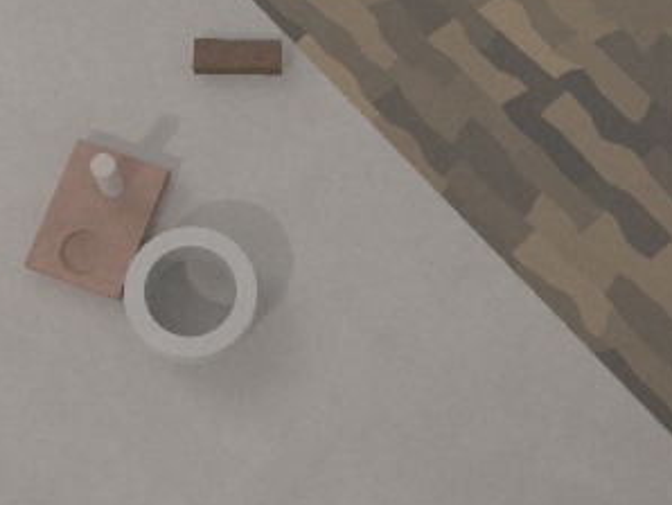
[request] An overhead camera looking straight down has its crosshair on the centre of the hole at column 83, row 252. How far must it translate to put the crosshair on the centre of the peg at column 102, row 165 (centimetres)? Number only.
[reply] 6.4
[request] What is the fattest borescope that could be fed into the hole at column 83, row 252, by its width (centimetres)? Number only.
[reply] 4.0
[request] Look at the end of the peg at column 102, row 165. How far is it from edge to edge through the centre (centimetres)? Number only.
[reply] 2.0
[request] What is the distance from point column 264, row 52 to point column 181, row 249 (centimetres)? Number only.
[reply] 20.5
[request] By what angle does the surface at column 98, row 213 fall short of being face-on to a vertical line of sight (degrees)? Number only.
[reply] 0
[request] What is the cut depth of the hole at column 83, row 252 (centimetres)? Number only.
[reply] 0.7
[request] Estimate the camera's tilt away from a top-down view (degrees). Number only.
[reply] 15
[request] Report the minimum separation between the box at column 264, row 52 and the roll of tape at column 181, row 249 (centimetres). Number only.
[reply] 15.9
